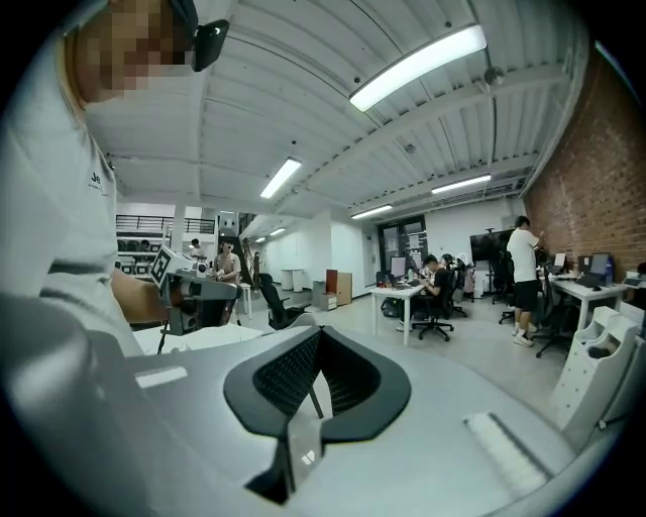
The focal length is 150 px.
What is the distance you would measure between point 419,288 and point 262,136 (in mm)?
3025

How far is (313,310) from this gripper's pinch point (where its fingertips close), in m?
3.856

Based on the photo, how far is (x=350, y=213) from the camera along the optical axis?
4680 mm

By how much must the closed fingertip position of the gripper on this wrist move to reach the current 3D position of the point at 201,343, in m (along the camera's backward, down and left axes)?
(-0.538, 0.464, 0.667)

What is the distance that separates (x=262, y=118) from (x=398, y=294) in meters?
2.749

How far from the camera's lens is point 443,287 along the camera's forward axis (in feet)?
5.650

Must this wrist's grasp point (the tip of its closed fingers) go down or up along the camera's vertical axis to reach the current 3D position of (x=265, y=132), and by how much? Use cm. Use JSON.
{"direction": "up", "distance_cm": 162.1}

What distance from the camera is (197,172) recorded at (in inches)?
76.87

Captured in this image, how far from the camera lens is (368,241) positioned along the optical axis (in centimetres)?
517.3

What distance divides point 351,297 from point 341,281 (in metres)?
0.625

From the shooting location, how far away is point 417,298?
77.59 inches

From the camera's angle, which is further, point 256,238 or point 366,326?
point 256,238

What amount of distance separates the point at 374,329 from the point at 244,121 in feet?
10.756

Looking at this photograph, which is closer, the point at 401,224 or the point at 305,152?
the point at 305,152

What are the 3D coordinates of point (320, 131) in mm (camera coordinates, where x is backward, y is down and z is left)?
(-1735, -1589, 22)

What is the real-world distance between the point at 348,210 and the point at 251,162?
322.2 cm

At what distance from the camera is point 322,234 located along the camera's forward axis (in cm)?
449.0

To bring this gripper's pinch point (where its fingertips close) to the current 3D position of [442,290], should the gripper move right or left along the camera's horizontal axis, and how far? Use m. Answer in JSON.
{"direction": "right", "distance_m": 1.638}

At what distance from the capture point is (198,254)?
3.775 metres

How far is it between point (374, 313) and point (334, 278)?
1.974 metres

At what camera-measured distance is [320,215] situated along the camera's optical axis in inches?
180.49

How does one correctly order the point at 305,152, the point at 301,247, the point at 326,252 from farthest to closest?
the point at 301,247, the point at 326,252, the point at 305,152

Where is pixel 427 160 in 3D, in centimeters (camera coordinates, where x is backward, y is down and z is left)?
(-219.2, -163.9, -189.1)

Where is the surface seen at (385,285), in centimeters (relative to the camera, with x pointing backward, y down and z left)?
(-223.0, 52.4, -96.8)

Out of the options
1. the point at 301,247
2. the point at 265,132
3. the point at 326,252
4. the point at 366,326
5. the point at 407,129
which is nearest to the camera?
the point at 407,129

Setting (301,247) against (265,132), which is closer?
(265,132)

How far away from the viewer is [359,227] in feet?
16.397
